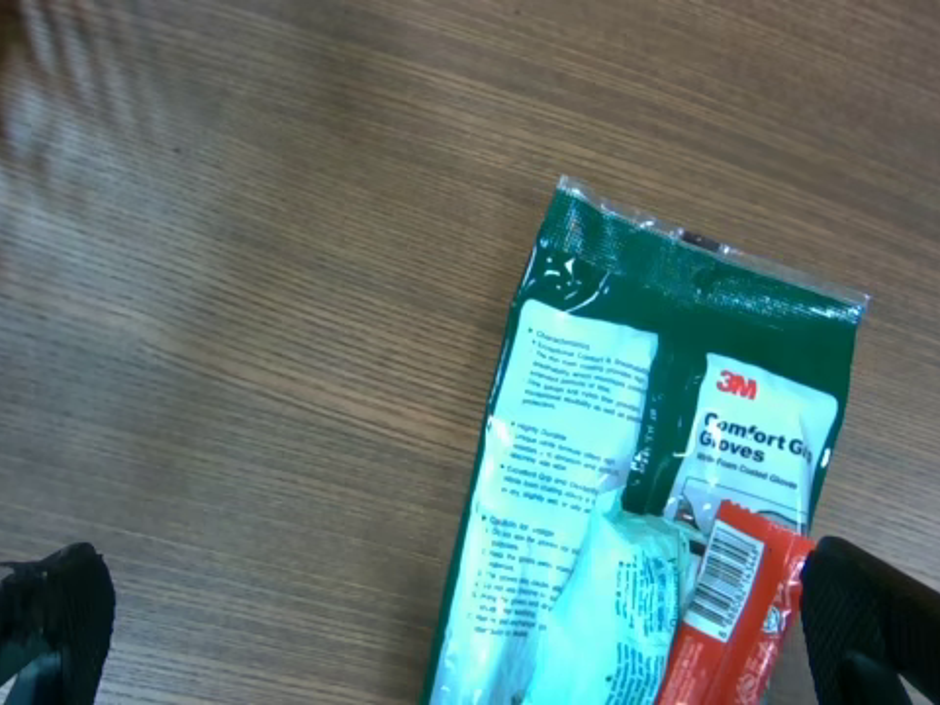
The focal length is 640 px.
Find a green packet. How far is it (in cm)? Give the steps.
Location: (668, 398)
Edge pixels: (482, 436), (812, 513)
Span in pixels = √((812 - 482)² + (513 - 436)²) = 339 px
Physical span ≈ 12.8 cm
Depth = focal length · physical span / span in pixels = 640 · 12.8 / 339 = 24.2 cm
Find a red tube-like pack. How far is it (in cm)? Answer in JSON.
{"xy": [747, 600], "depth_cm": 18.8}
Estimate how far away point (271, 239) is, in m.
0.228
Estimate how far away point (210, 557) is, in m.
0.215
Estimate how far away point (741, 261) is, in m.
0.242
